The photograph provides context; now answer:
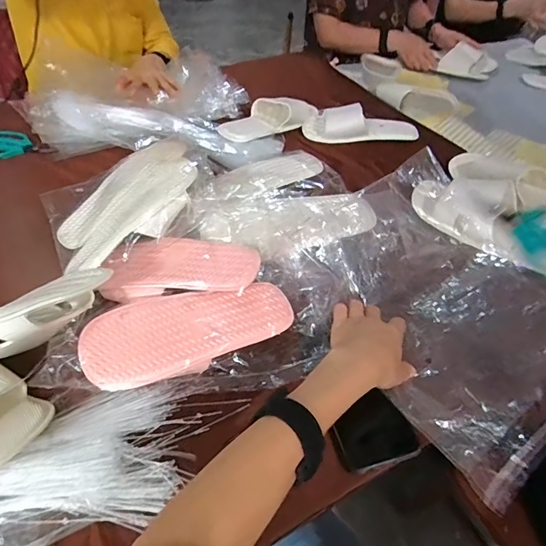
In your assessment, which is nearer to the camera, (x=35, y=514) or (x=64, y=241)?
(x=35, y=514)

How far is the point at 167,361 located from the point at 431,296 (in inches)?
13.19

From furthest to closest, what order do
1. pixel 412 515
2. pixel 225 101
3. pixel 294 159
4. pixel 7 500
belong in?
1. pixel 412 515
2. pixel 225 101
3. pixel 294 159
4. pixel 7 500

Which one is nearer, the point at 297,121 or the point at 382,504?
the point at 297,121

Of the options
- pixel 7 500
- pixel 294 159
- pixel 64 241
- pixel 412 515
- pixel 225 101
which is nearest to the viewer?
pixel 7 500

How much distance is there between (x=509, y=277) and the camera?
54.1 cm

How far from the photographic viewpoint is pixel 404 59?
1.40 m

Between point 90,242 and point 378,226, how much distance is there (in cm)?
39.0

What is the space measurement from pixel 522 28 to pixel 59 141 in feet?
6.86

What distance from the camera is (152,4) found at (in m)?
1.15

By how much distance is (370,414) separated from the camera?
466 millimetres

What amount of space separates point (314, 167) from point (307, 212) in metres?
0.12

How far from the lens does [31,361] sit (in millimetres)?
441

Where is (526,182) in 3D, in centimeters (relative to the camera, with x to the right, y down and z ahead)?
(44.4, -15.8, 71.9)

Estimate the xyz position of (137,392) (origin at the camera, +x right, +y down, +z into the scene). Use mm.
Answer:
(-143, 126, 432)

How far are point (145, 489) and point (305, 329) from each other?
236mm

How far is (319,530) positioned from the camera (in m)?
0.58

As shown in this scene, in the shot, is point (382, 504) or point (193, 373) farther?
point (382, 504)

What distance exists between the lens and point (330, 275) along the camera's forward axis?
0.49 m

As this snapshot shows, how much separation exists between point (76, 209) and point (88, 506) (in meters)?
0.43

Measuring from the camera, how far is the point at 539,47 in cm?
157.1

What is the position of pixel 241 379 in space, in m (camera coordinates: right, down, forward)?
(-0.034, 0.114, 0.440)

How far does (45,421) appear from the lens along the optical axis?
1.336 ft
